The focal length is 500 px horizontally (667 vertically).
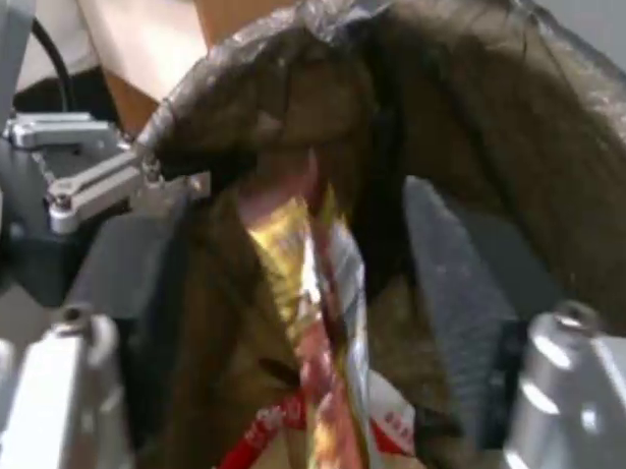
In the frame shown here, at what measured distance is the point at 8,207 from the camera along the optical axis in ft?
0.665

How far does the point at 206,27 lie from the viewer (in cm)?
47.0

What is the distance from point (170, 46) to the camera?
53.7cm

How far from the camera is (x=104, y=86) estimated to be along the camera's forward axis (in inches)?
30.64
